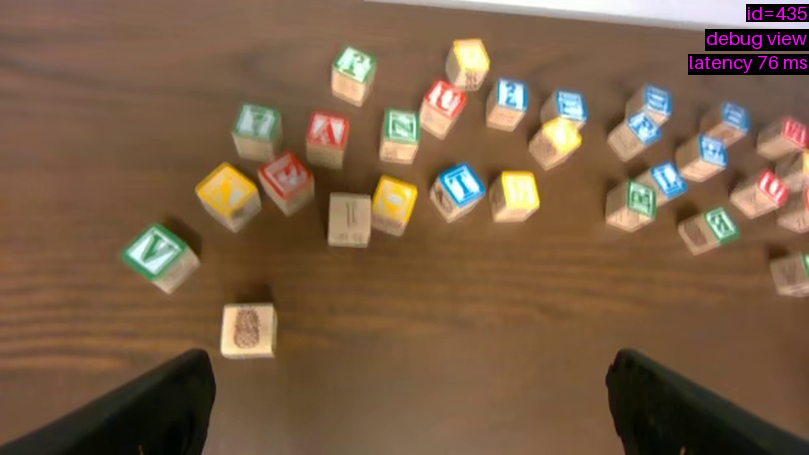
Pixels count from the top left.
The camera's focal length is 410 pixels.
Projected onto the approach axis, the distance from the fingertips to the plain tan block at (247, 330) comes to 13.1 centimeters.
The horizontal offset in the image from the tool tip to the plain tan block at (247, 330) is 9.9 centimeters left.
